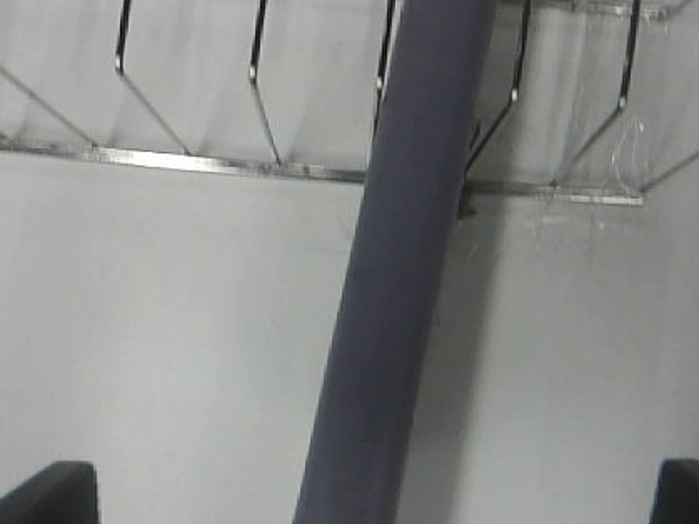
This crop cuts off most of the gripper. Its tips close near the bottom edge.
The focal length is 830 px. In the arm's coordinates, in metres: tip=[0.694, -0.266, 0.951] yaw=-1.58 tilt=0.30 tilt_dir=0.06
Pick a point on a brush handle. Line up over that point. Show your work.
Brush handle: at (391, 332)
Spot straight below the gripper: (372, 385)
Gap right in the image ~ 0.006 m
Gap up in the image ~ 0.015 m
Image right, in the arm's axes = (cos(yaw), sin(yaw)) = (cos(-1.58), sin(-1.58)) = (-0.009, -1.000)
Image up, in the arm's axes = (-sin(yaw), cos(yaw)) = (1.000, -0.009)
Move = gap right * image right + gap up * image up = 0.006 * (-0.009, -1.000) + 0.015 * (1.000, -0.009) = (0.015, -0.006) m
New position = tip + move = (0.694, -0.266) + (0.015, -0.006) = (0.709, -0.272) m
Distance to move = sqrt(0.015**2 + (-0.006)**2) = 0.016 m
Already lined up (within 0.02 m)? 0.016 < 0.02, so yes
